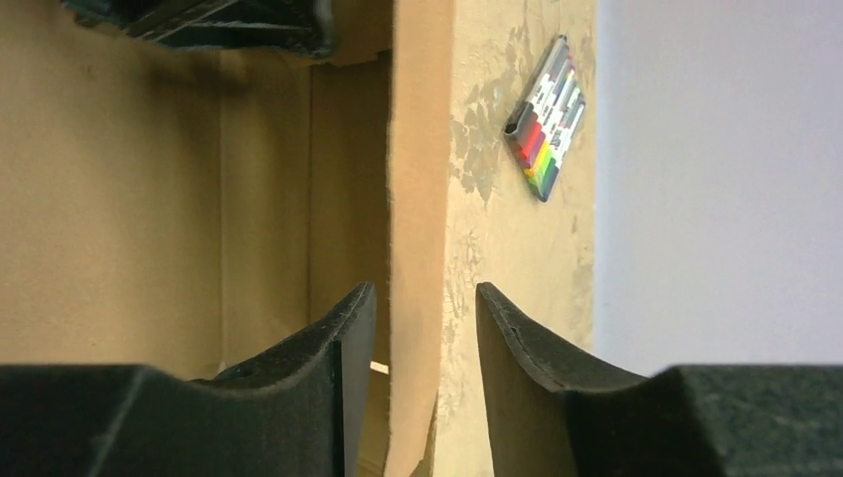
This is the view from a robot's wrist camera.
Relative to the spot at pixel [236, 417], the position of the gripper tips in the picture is higher.
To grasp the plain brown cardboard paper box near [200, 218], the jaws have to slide left.
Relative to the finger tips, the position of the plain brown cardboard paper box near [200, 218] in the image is higher.
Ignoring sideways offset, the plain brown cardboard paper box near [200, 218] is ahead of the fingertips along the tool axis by 0.053 m.
